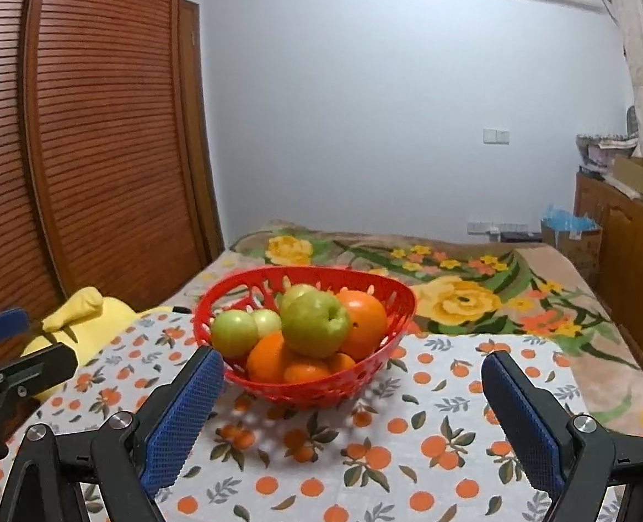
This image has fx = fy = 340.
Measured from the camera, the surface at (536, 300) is 92.0 centimetres away.
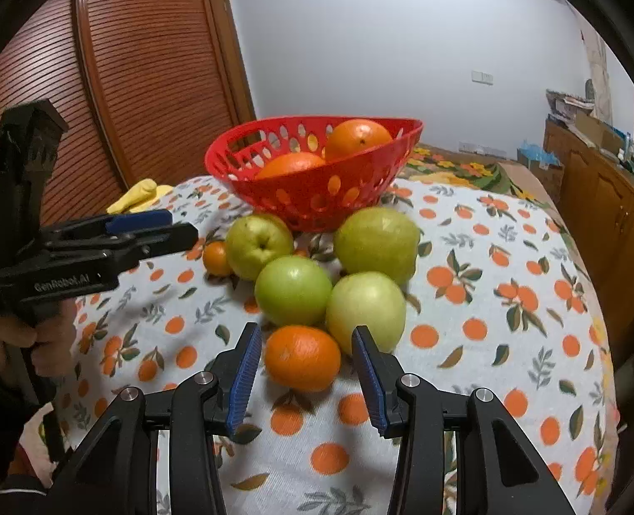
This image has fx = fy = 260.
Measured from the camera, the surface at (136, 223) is 17.4 centimetres away.
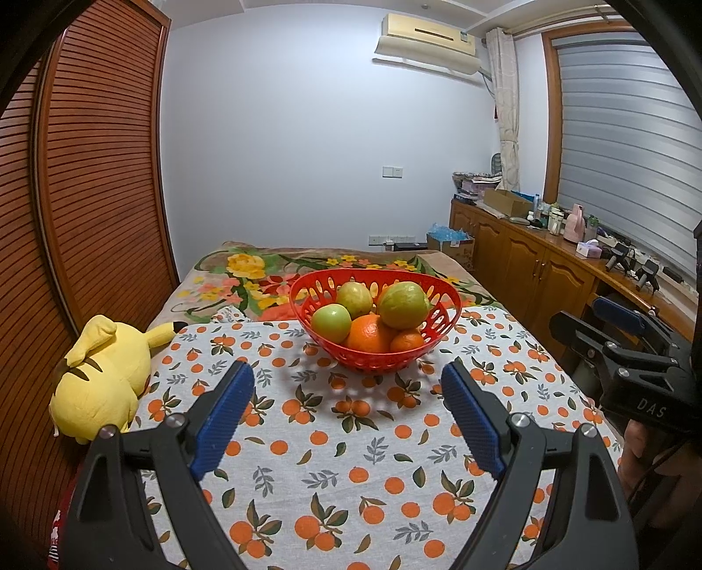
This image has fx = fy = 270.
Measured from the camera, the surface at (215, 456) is 6.9 centimetres away.
